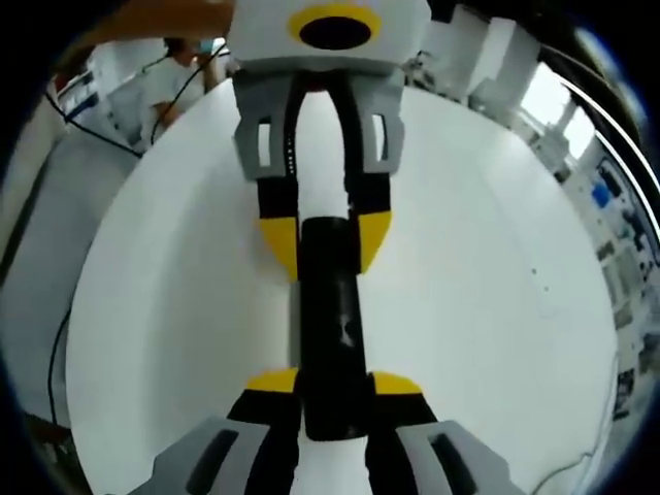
the remote control at pixel <332, 320> z distance from camera (centimetres):
12.0
depth order the point at <424, 288> vs the point at <419, 138> - farther:
point at <419, 138>
depth reading for the point at <513, 304> (centimetres):
17.5
the point at <272, 325> distance from lens (centimetres):
14.8
est. distance the point at <419, 138> to the remote control at pixel <332, 320> (centimetres):
34.0
camera range to the point at <172, 330> (centimetres):
13.3
the point at <475, 196> range from camera (centimetres):
24.9
